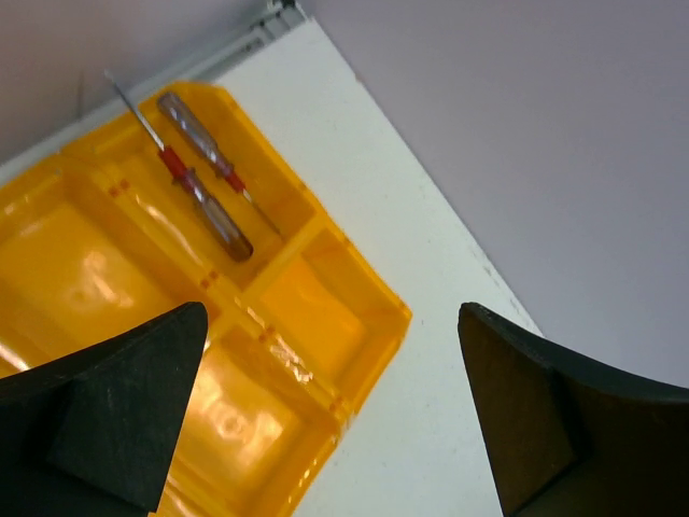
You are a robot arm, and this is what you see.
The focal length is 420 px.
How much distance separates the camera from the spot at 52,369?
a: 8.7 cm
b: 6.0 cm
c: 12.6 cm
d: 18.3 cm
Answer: a: 8.7 cm
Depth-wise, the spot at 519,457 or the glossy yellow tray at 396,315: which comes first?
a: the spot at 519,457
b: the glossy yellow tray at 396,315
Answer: a: the spot at 519,457
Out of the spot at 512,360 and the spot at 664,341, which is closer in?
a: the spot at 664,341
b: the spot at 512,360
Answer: b: the spot at 512,360
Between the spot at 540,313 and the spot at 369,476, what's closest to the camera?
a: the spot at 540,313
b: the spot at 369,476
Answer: b: the spot at 369,476
